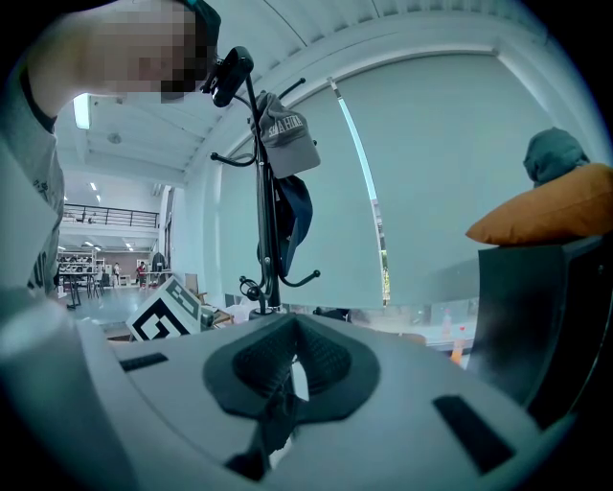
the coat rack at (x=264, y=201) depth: 33.2 centimetres
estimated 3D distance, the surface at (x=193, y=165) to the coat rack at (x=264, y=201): 266.1 centimetres
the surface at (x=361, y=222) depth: 77.8 centimetres
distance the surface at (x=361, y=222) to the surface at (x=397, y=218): 19.4 centimetres
